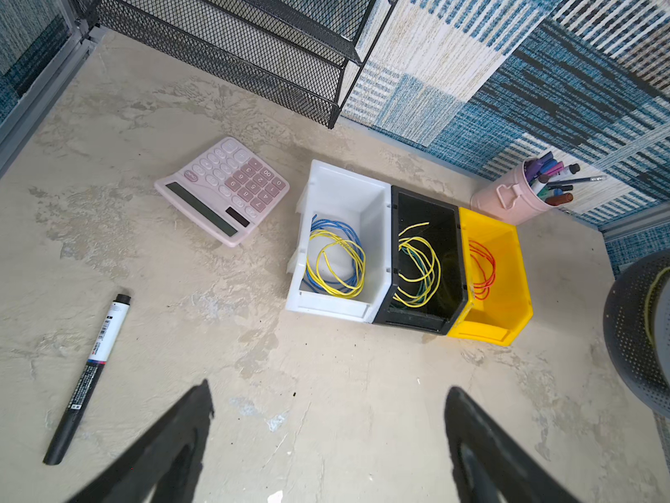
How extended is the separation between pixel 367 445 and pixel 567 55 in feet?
1.95

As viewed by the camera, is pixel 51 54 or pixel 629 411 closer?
pixel 51 54

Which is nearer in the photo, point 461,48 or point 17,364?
point 17,364

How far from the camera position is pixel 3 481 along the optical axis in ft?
0.80

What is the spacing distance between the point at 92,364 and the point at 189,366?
0.09 m

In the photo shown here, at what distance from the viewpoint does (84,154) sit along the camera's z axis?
1.139 feet

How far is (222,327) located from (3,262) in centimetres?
23.1

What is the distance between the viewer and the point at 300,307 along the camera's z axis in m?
0.35

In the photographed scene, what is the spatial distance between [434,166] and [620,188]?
44.1cm

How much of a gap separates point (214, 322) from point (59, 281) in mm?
166

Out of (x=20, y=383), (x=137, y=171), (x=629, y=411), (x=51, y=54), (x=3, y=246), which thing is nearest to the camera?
(x=20, y=383)

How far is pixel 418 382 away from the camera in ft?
1.36

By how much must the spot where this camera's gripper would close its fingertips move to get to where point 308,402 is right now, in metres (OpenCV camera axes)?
(-0.030, 0.126, 0.257)

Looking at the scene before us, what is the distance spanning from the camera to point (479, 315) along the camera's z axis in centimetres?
49.7

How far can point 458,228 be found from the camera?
435 millimetres

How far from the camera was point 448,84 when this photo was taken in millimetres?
483

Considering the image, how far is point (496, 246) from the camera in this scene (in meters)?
0.50

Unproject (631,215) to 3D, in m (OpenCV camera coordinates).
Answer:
(0.727, -0.083, 0.708)

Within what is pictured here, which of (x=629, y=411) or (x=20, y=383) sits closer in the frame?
(x=20, y=383)

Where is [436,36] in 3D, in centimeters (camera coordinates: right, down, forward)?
(15.3, -30.6, 42.2)

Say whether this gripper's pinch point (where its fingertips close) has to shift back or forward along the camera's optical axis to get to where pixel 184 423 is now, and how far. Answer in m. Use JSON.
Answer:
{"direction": "back", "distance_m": 0.019}

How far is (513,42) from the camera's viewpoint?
0.42 meters

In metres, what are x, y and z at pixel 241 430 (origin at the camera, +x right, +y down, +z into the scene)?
(-0.105, 0.187, 0.319)

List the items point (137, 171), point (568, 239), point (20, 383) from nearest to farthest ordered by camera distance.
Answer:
point (20, 383) < point (137, 171) < point (568, 239)

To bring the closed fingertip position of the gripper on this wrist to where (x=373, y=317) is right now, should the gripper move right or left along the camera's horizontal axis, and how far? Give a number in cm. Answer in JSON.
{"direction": "right", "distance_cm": 5.3}

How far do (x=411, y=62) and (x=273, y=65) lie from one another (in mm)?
225

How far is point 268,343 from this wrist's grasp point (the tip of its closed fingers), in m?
0.28
